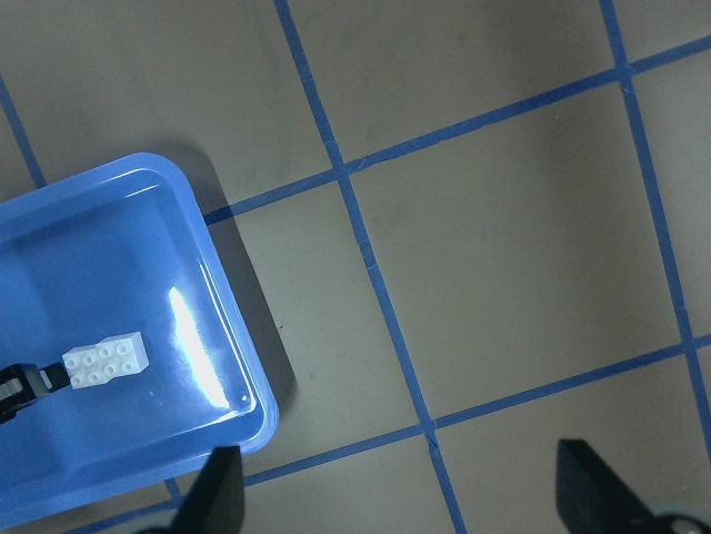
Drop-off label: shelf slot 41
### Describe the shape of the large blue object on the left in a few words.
Rectangular with rounded corners

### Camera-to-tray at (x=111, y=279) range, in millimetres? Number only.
452

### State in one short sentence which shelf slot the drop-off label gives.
The label gives shelf slot 41.

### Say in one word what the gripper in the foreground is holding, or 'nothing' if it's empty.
Nothing

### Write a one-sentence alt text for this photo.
A blue tray with a small white block inside sits on a beige surface marked with a grid of blue lines.

